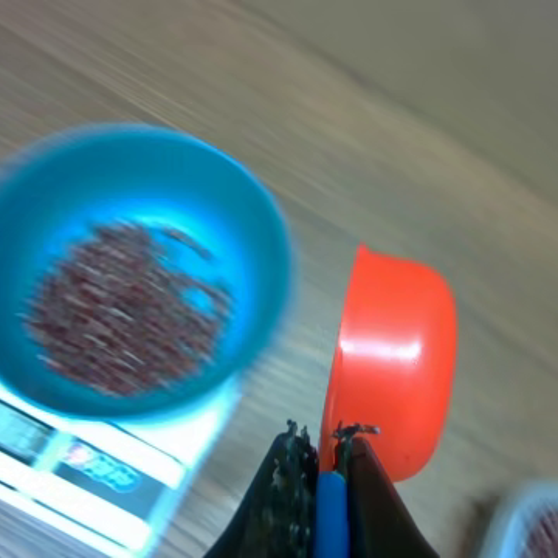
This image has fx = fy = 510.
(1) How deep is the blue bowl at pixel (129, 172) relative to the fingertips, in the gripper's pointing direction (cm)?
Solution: About 23.9 cm
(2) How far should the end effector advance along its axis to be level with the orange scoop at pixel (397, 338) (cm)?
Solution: About 3.1 cm
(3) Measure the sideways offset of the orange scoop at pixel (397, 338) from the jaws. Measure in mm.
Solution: Right by 14 mm
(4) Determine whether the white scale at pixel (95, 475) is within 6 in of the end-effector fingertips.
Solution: No
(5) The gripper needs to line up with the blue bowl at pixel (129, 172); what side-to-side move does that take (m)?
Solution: Left by 0.131 m
